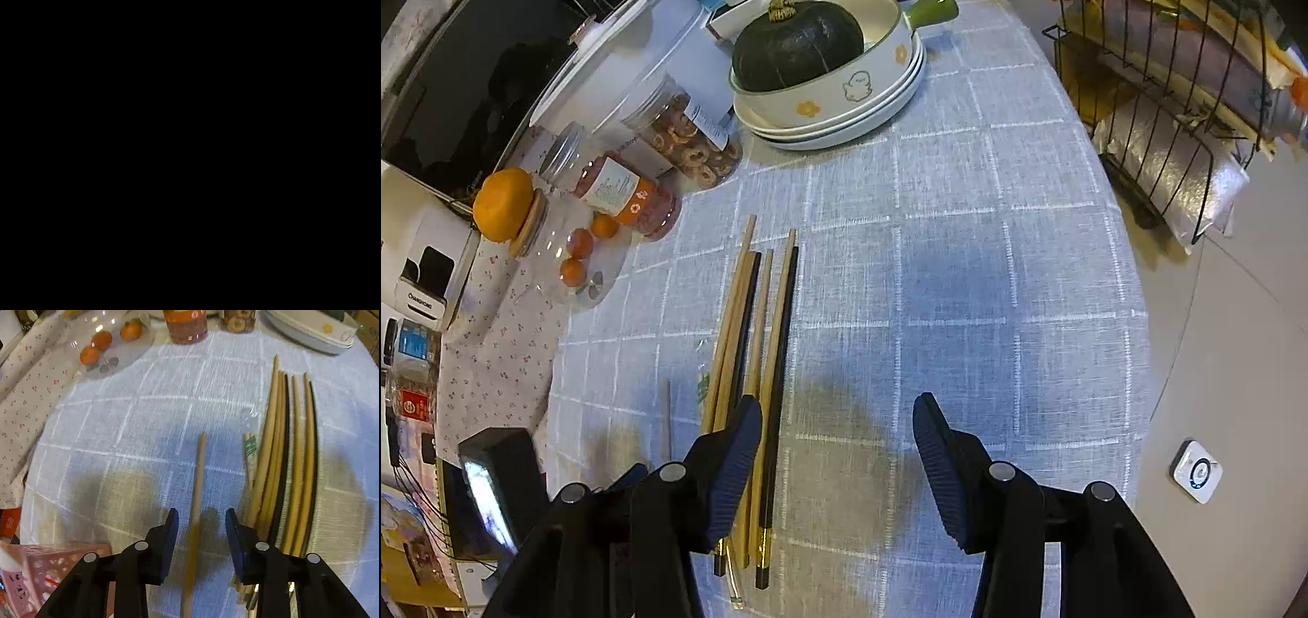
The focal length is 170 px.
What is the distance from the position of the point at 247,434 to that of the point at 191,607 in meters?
0.17

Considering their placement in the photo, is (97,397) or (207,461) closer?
(207,461)

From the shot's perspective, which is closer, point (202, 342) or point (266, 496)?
point (266, 496)

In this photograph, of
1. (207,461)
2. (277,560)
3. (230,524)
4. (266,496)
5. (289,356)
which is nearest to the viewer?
(277,560)

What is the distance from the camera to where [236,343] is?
0.20 meters

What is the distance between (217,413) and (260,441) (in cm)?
5.1

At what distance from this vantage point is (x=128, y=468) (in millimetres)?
162

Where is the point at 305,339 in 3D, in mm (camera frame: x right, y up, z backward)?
(165, 188, -160)

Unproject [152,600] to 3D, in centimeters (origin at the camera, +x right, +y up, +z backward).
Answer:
(-3.8, -12.6, -12.2)

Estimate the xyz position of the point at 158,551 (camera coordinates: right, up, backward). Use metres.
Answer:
(-0.016, -0.043, -0.077)

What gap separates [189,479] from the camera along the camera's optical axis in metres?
0.15

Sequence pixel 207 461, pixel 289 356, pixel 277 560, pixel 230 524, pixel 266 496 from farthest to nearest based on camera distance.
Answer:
1. pixel 289 356
2. pixel 207 461
3. pixel 266 496
4. pixel 230 524
5. pixel 277 560

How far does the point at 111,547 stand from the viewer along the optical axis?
142 mm

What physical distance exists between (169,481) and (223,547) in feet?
0.24

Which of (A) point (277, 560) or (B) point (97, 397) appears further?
(B) point (97, 397)

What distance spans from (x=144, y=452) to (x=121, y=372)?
140mm

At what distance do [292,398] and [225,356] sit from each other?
10.0 cm

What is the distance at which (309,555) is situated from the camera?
61mm

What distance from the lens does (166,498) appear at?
14.8 cm

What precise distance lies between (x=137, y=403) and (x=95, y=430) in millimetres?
61

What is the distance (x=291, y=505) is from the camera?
0.13 m

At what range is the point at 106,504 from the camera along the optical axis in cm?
15.6

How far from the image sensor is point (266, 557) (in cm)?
6.6
